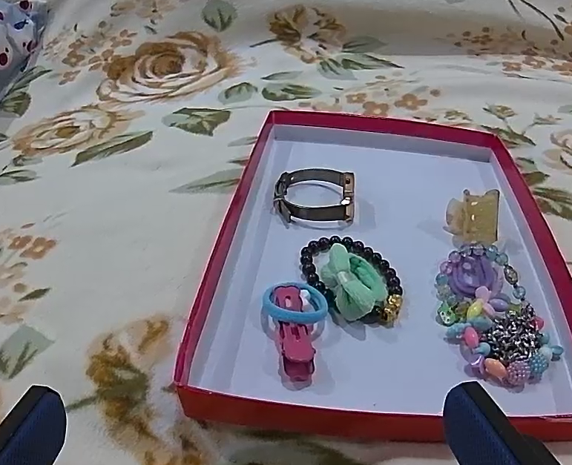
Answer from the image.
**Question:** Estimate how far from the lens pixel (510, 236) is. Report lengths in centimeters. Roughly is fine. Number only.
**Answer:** 31

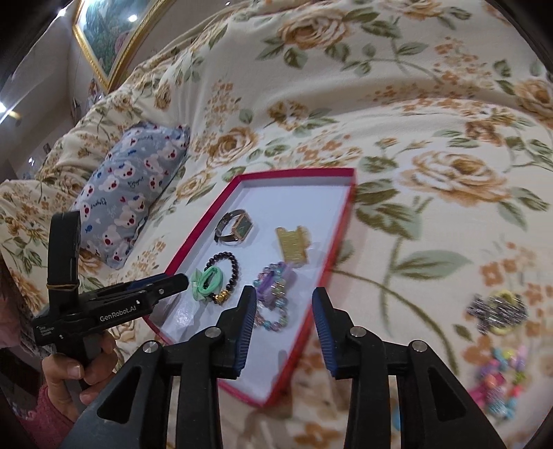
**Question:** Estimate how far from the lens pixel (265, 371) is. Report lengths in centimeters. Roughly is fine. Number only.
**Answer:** 16

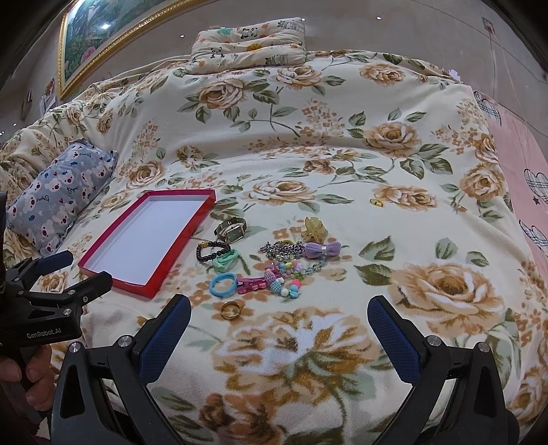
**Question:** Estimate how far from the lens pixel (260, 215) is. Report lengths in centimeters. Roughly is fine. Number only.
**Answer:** 40

